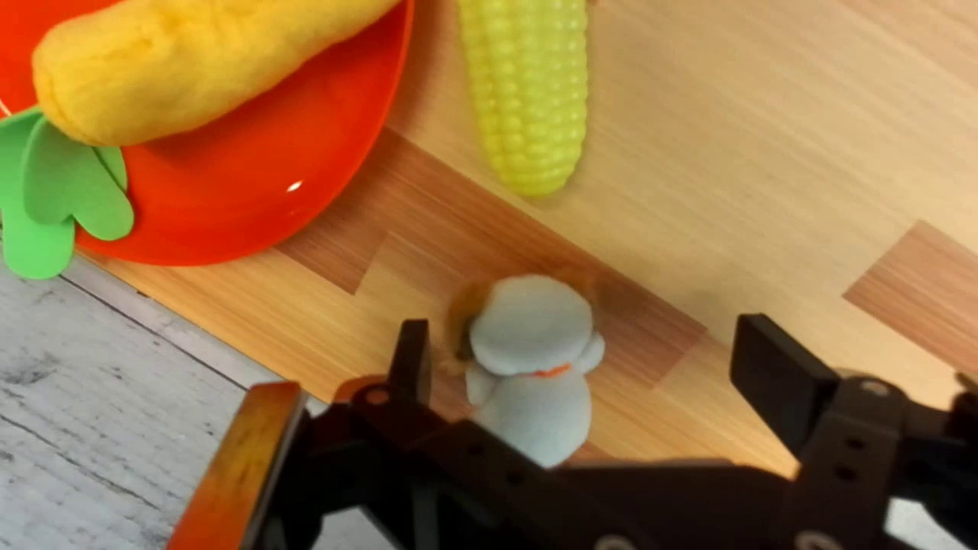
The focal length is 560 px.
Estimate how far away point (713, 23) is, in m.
0.151
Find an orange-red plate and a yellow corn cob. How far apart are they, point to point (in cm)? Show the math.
Orange-red plate: at (235, 180), depth ≈ 19.4 cm
Yellow corn cob: at (521, 33), depth ≈ 14.7 cm
Difference in the image plane ≈ 10.1 cm
Depth difference = 19.4 − 14.7 = 4.7 cm
Distance = √(difference in the image plane² + depth difference²) = √(10.1² + 4.7²) = 11.1 cm
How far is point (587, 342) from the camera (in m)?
0.168
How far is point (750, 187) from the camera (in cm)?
16.5
